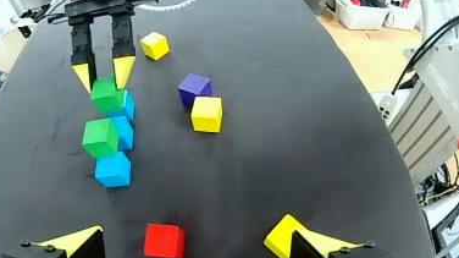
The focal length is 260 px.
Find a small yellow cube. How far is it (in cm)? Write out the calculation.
Location: (206, 108)
Edge pixels: (206, 97), (206, 131)
Apparent size = 131 - 97 = 34 px
Physical size ≈ 4.0 cm
Distance from the camera = focal length * physical size / apparent size = 260 * 4.0 / 34 = 30.6 cm
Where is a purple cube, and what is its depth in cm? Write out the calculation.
Location: (197, 86)
Edge pixels: (180, 97), (208, 79)
Apparent size = sqrt((208 - 180)^2 + (97 - 79)^2) = 33 px
Physical size ≈ 4.1 cm
Distance from the camera = focal length * physical size / apparent size = 260 * 4.1 / 33 = 32.3 cm
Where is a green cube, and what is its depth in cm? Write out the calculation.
Location: (101, 135)
Edge pixels: (100, 120), (100, 157)
Apparent size = 157 - 120 = 37 px
Physical size ≈ 3.9 cm
Distance from the camera = focal length * physical size / apparent size = 260 * 3.9 / 37 = 27.4 cm
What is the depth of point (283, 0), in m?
0.462
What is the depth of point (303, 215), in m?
0.238
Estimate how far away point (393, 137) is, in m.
0.551
